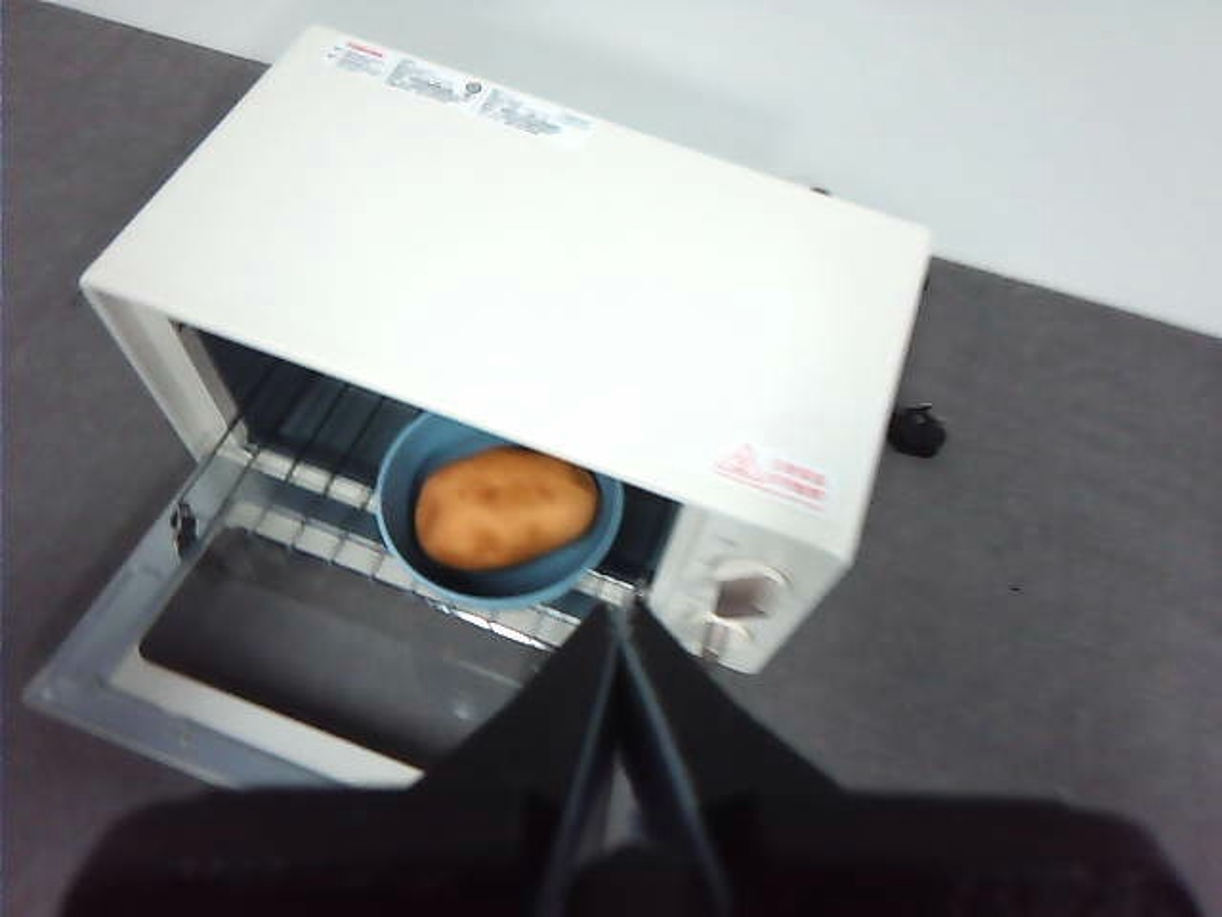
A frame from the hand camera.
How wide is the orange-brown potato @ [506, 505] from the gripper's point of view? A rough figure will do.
6 cm
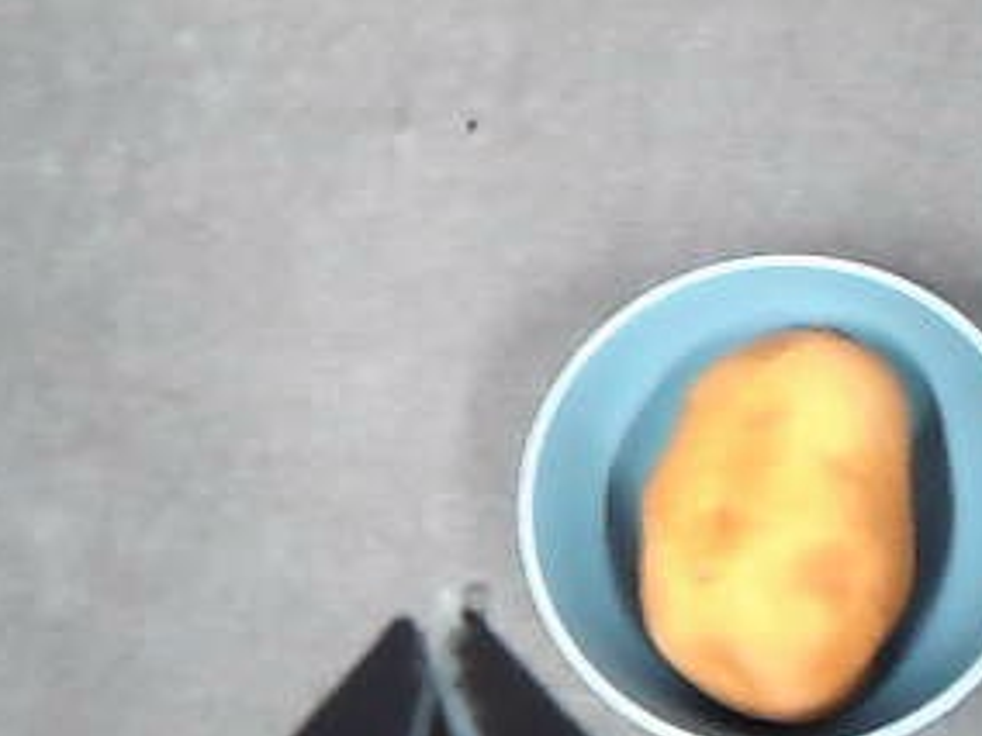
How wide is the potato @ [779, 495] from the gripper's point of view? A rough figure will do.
6 cm
